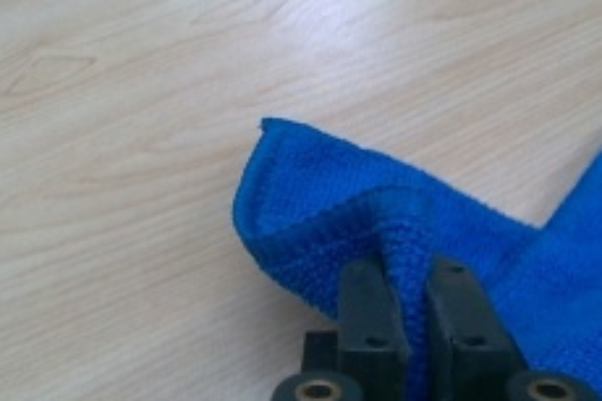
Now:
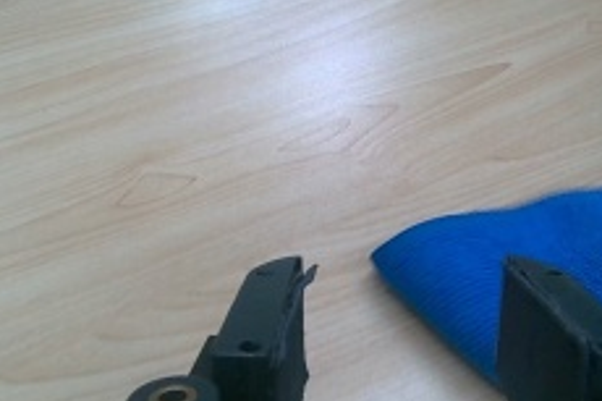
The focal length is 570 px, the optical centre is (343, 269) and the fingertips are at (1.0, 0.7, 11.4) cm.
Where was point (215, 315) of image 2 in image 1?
[110, 201]
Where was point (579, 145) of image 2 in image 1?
out of view
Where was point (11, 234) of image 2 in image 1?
out of view
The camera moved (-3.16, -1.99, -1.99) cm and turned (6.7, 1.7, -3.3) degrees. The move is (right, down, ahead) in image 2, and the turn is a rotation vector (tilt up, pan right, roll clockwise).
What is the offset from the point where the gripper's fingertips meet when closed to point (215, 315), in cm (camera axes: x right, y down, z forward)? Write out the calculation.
Match in image 1: (110, 201)
Lens distortion: small
Corrected for the turn = (110, 201) rotated by (-6.7, -1.7, 3.3) degrees = (95, 254)
Disparity in x = 95 − 215 = -120 px
Pixels from centre = 95 − 343 = -248 px
Depth = (focal length × move right − pixels from centre × move ahead) ÷ disparity = (570 × (-3.16) − (-248) × (-1.99)) ÷ (-120) = (-1801.2 − 493.52) ÷ (-120) = -2294.72 ÷ (-120) = 19.1 cm
Right of the camera = (x − centre x) × depth ÷ focal length = (215 − 343) × 19.1 ÷ 570 = -4.3 cm
Down from the camera = (y − centre y) × depth ÷ focal length = (315 − 269) × 19.1 ÷ 570 = 1.5 cm
From the fingertips = (right, down, depth) − fingertips = (-4.3, 1.5, 19.1) − (1.0, 0.7, 11.4) = (-5.3, 0.8, 7.7) cm
Between the fingers? no
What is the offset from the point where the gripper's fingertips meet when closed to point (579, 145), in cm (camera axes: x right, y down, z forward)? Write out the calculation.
Match in image 1: out of view, so can't triangulate
Depth ≈ 25.4 cm
Right of the camera = (x − centre x) × depth ÷ focal length = (579 − 343) × 25.4 ÷ 570 = 10.5 cm
Down from the camera = (y − centre y) × depth ÷ focal length = (145 − 269) × 25.4 ÷ 570 = -5.5 cm
From the fingertips = (right, down, depth) − fingertips = (10.5, -5.5, 25.4) − (1.0, 0.7, 11.4) = (9.5, -6.2, 14.0) cm
Between the fingers? no
